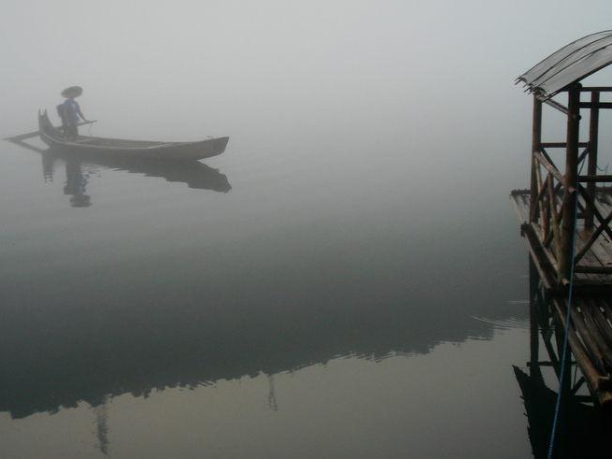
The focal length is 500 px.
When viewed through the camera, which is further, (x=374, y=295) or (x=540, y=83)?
(x=374, y=295)

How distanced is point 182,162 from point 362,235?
23.6 ft

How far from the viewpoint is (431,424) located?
14.1 feet

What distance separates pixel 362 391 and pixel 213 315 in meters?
2.25

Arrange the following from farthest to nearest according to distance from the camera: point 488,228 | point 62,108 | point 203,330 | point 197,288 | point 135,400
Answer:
1. point 62,108
2. point 488,228
3. point 197,288
4. point 203,330
5. point 135,400

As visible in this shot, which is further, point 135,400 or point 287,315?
point 287,315

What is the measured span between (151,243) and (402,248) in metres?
4.26

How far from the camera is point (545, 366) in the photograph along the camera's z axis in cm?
501

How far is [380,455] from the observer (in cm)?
400

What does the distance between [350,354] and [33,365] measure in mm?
3416

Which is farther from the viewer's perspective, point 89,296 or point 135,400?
point 89,296

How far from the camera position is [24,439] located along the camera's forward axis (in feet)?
13.9

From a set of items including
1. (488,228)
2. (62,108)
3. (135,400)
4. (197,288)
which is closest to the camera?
(135,400)

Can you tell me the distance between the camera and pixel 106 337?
18.7 ft

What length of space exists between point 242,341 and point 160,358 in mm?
914

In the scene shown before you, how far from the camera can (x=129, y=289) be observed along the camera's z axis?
6860 millimetres

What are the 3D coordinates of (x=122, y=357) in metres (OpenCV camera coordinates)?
(-2.00, 1.40, 5.33)

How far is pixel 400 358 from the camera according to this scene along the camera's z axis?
524 centimetres

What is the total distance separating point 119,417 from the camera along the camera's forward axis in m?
4.48

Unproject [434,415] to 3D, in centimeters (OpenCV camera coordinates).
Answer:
(112, 163, 439)

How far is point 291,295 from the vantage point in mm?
6607

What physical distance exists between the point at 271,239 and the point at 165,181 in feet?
18.2

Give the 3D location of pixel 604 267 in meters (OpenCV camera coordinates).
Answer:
(2.58, 0.33, 4.39)
